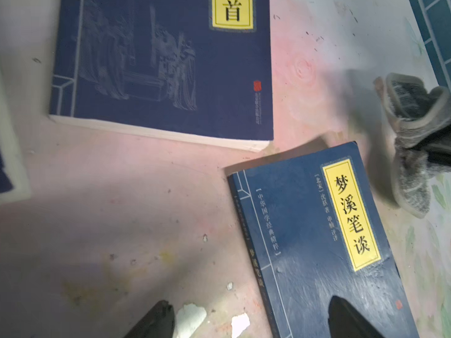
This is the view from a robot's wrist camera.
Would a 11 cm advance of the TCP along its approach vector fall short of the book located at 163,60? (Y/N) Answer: N.
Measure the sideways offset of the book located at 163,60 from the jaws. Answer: Estimate: 5.6 cm to the left.
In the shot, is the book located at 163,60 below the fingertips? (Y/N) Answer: N.
